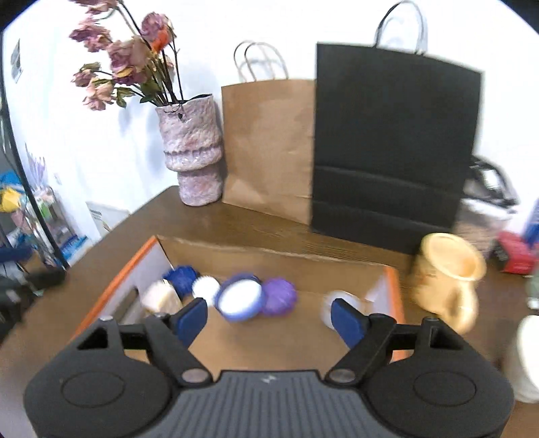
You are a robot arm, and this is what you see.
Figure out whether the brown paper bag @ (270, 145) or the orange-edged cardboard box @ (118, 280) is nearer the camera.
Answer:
orange-edged cardboard box
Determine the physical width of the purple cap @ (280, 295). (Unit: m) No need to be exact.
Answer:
0.04
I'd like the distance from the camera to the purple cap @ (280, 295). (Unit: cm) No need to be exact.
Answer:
31
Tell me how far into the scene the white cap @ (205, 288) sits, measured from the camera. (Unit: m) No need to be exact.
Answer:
0.33
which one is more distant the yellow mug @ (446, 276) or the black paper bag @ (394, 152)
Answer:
black paper bag
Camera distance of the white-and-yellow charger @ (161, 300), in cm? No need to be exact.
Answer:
29
